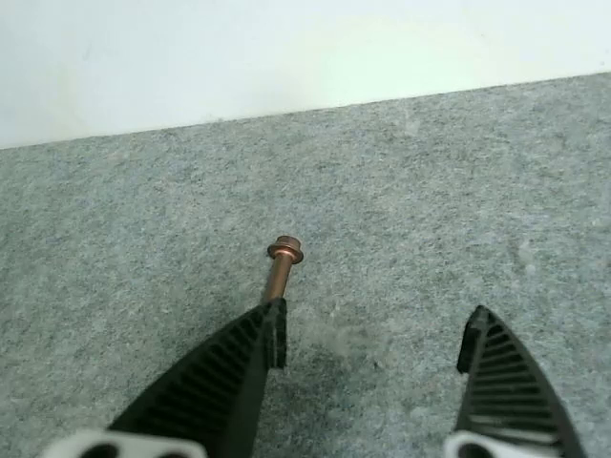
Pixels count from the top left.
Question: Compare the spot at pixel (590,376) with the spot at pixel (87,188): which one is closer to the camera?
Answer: spot at pixel (590,376)

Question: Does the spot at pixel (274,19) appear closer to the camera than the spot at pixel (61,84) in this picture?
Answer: yes

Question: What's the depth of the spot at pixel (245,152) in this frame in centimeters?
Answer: 33

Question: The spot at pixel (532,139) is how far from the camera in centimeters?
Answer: 27

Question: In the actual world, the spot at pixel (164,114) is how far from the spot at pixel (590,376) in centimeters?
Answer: 35

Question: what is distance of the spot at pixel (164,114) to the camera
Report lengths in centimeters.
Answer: 37

